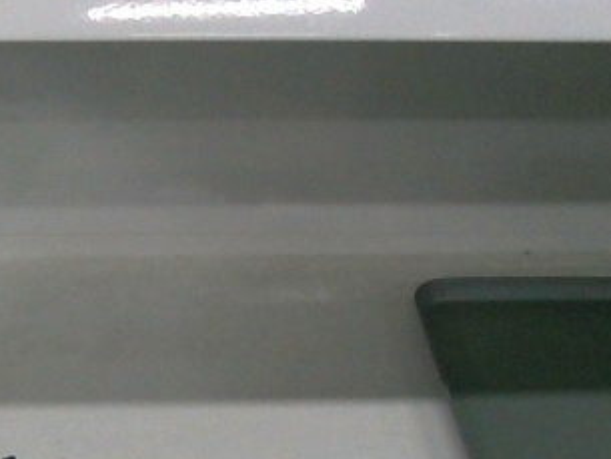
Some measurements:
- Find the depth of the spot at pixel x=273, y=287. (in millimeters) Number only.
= 656
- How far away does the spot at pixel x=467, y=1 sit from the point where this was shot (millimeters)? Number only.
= 267
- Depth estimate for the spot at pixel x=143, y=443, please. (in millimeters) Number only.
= 477
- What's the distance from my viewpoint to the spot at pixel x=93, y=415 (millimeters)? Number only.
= 501
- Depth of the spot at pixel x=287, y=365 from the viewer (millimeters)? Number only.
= 557
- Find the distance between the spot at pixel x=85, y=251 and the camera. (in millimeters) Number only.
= 691
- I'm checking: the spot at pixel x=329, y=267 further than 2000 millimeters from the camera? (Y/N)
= N.
